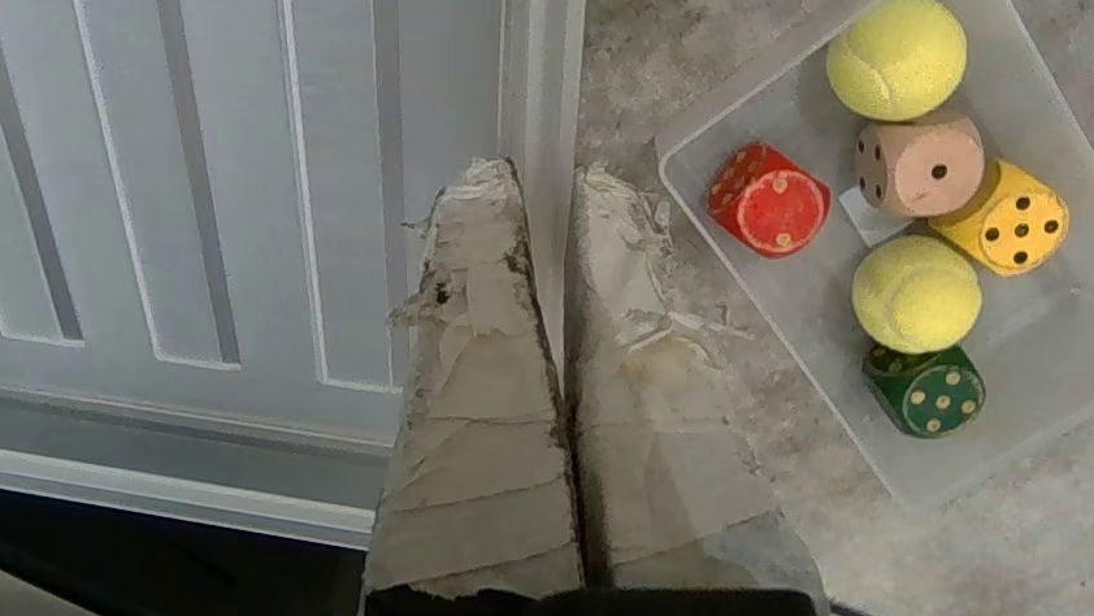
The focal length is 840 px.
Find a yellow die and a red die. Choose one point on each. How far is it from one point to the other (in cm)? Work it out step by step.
Yellow die: pixel (1006, 229), depth ≈ 44.1 cm
Red die: pixel (769, 200), depth ≈ 43.7 cm
Gap in the image plane ≈ 12.8 cm
Depth gap = 44.1 − 43.7 = 0.4 cm
Distance = √(gap in the image plane² + depth gap²) = √(12.8² + 0.4²) = 12.8 cm
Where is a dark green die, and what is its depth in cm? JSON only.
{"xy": [925, 385], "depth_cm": 47.3}
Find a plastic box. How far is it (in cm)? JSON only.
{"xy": [1086, 330], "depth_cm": 48.0}
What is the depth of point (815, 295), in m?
0.506
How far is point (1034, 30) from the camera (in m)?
0.460
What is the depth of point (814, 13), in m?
0.455
